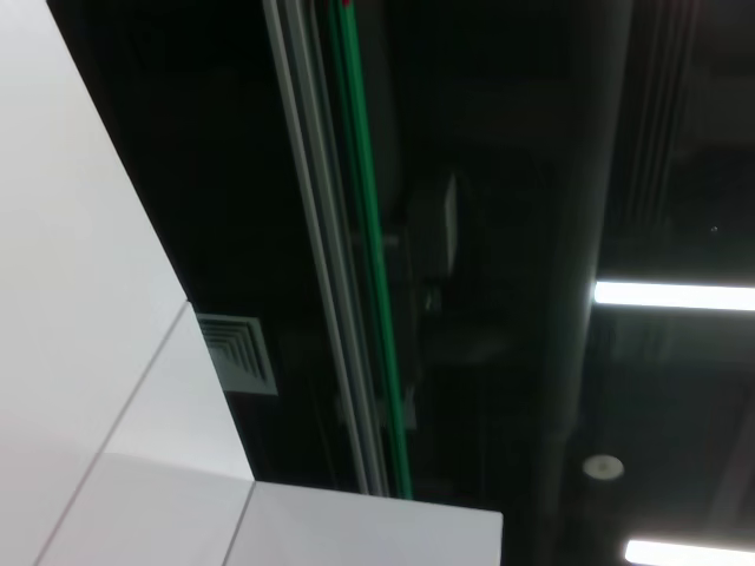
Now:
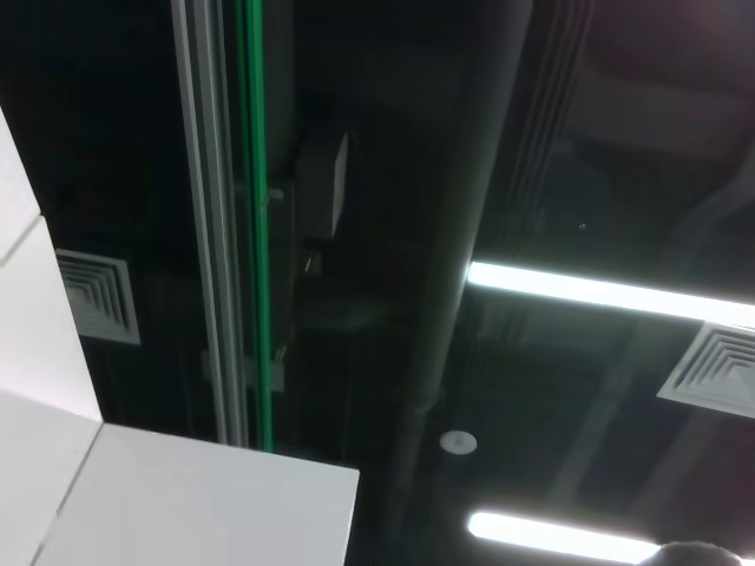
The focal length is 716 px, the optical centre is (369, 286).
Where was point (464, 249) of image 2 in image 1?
[586, 270]
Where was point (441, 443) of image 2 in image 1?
[585, 470]
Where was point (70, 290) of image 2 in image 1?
[212, 353]
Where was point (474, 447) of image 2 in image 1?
[621, 471]
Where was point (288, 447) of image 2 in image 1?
[427, 481]
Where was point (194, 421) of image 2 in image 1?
[333, 465]
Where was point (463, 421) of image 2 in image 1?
[605, 445]
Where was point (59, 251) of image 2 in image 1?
[200, 317]
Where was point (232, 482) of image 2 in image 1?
[379, 533]
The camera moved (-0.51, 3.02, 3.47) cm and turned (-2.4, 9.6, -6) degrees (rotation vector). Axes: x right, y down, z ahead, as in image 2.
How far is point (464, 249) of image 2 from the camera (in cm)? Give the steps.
In image 1: (586, 270)
Lens distortion: small
Without the rotation = (586, 270) rotated by (2.4, -9.6, 6) degrees = (463, 257)
Shift in y = 257 - 249 = 8 px, too small to triangulate
Depth ≈ 263.6 cm
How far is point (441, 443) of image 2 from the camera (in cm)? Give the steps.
In image 1: (585, 470)
Lens distortion: small
Without the rotation = (585, 470) rotated by (2.4, -9.6, 6) degrees = (440, 447)
Shift in y = 447 - 443 = 4 px, too small to triangulate
Depth ≈ 390.9 cm
